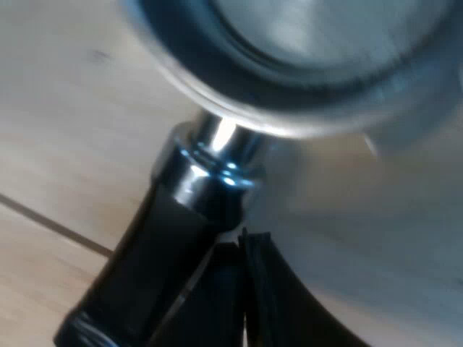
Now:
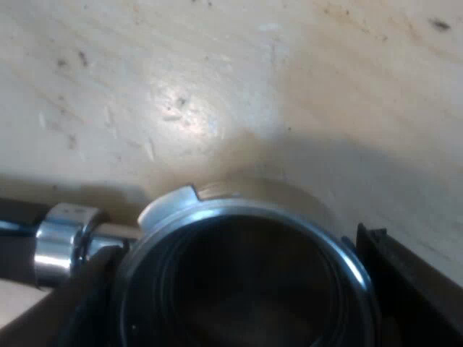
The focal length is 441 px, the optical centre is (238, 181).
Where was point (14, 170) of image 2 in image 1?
out of view
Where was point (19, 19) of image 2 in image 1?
out of view
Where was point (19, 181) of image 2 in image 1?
out of view
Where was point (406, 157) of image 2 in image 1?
out of view
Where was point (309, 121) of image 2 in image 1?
out of view
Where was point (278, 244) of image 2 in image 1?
out of view
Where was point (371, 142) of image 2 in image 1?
out of view
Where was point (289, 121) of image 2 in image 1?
out of view
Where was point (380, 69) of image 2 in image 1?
out of view
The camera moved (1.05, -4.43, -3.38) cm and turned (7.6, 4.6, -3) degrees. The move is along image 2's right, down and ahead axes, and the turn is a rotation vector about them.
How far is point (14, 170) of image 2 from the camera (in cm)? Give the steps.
In image 1: out of view, so can't triangulate
Estimated depth ≈ 14.5 cm
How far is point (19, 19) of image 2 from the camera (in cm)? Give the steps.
In image 1: out of view, so can't triangulate
Estimated depth ≈ 12.9 cm
